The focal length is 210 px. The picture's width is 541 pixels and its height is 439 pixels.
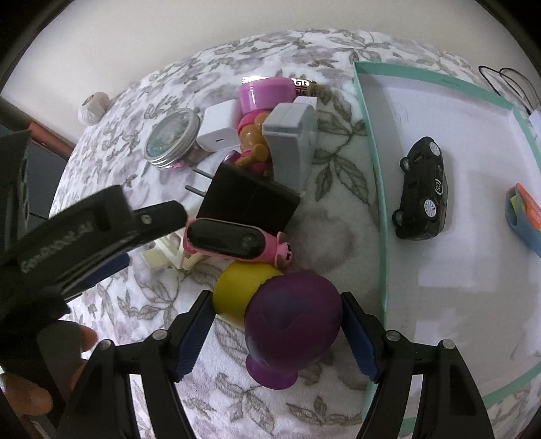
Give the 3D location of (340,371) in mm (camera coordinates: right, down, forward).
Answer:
(45, 90, 115)

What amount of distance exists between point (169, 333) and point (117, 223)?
4.9 cm

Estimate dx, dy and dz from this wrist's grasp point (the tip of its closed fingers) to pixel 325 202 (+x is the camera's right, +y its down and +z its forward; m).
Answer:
(0.035, -0.062, 0.014)

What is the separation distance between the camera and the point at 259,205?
0.375ft

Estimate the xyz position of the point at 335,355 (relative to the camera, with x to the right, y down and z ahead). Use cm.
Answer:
(4.1, 7.8, 11.9)

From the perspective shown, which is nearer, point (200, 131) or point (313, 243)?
point (313, 243)

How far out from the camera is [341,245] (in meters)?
0.134

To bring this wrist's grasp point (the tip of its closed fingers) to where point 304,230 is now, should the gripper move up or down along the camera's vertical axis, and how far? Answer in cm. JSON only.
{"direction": "up", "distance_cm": 4.2}

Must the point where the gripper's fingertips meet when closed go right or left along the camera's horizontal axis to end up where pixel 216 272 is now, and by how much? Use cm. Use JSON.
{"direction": "left", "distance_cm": 4.6}

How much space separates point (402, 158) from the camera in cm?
12.3

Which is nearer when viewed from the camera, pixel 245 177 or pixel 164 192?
pixel 245 177

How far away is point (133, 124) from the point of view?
0.882 feet

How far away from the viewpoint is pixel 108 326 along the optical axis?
0.604ft

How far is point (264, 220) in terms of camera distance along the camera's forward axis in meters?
0.118

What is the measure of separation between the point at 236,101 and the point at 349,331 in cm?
20.2

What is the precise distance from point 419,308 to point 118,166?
400 mm

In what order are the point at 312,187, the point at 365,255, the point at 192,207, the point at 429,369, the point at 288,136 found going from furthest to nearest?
the point at 192,207 > the point at 312,187 > the point at 365,255 > the point at 288,136 > the point at 429,369

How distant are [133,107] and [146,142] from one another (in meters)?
0.258

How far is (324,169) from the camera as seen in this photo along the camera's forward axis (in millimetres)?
149

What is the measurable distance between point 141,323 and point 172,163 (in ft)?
0.535

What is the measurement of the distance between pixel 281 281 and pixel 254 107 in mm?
136

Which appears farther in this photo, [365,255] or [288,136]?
[365,255]

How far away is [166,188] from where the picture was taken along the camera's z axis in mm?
193

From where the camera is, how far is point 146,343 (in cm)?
6.4

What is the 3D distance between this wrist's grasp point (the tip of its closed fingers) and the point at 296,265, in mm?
25

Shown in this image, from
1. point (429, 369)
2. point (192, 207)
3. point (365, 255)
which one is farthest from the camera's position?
point (192, 207)

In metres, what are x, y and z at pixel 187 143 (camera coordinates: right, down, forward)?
(-0.079, -0.087, 0.164)
